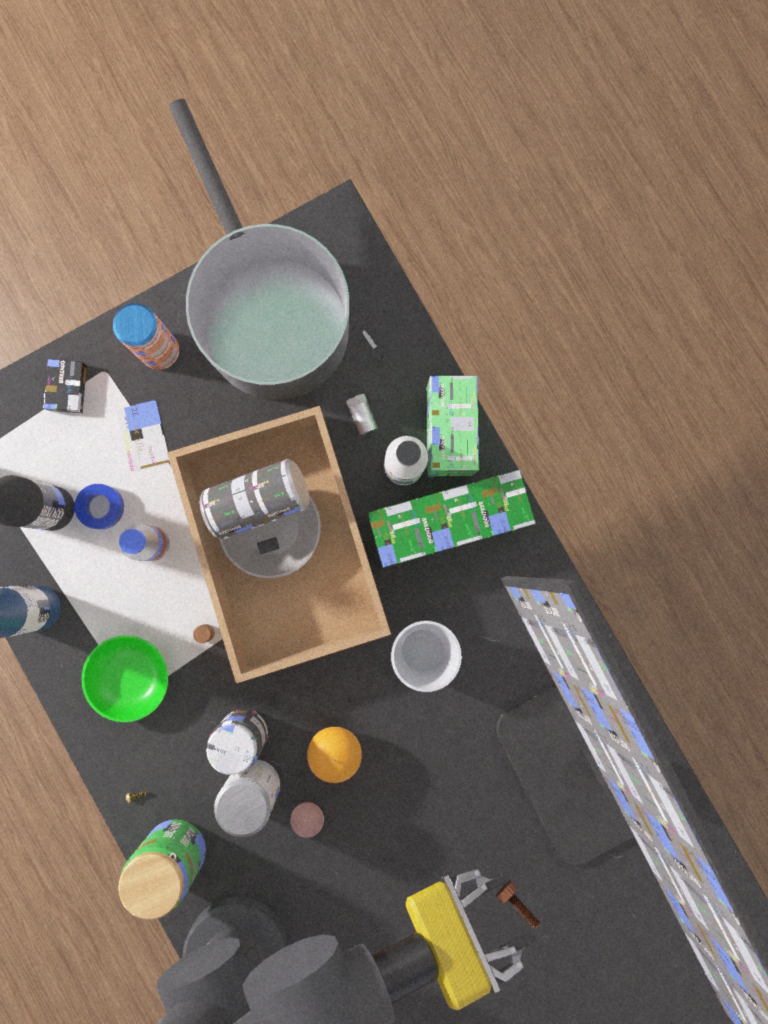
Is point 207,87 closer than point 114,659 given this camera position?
No

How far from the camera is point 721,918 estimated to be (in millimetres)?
757

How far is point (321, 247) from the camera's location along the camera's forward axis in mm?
1098

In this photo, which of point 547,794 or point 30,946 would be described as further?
point 30,946

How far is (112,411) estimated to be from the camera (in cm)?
119.5

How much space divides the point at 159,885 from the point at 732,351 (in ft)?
5.433

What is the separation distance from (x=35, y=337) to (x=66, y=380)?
0.927 meters

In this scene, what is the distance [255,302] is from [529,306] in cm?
98.1

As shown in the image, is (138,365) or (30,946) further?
(30,946)

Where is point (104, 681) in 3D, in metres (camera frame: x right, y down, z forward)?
(-0.365, 0.221, 1.166)

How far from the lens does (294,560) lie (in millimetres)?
1166

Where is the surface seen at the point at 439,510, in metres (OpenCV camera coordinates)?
(0.070, -0.002, 1.123)

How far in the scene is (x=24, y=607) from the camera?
1.055 m

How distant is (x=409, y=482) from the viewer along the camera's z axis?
1165mm

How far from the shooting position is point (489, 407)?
2.010 m

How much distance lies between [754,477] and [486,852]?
1215 mm

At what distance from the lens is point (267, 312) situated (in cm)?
120.4
